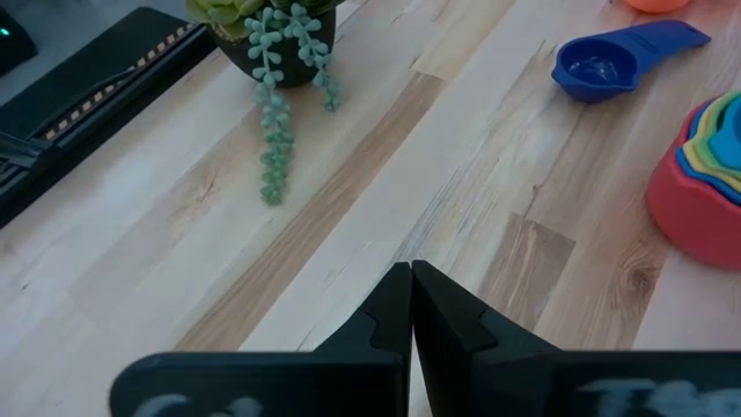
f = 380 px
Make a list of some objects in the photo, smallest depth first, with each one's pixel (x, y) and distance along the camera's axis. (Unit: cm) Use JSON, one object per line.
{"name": "colorful stacking cups", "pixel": [694, 194], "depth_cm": 17.5}
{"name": "blue measuring scoop", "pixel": [595, 68], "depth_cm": 26.6}
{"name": "potted succulent plant", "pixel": [279, 44], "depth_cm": 26.8}

